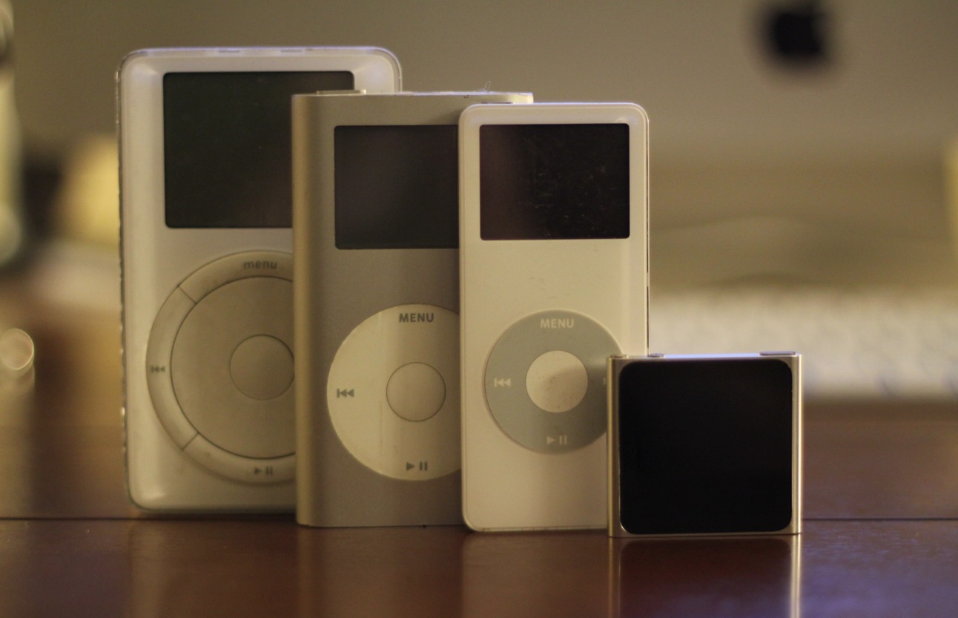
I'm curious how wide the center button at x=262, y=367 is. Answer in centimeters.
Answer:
I'd say 1.4 cm.
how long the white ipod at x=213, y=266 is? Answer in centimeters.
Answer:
About 10.2 cm, I think.
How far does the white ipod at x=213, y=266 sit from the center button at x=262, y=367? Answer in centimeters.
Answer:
They're about 2.5 cm apart.
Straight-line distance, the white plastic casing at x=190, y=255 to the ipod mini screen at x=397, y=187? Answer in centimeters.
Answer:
About 5.1 cm, straight-line.
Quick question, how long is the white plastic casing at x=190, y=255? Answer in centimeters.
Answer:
10.2 cm or so.
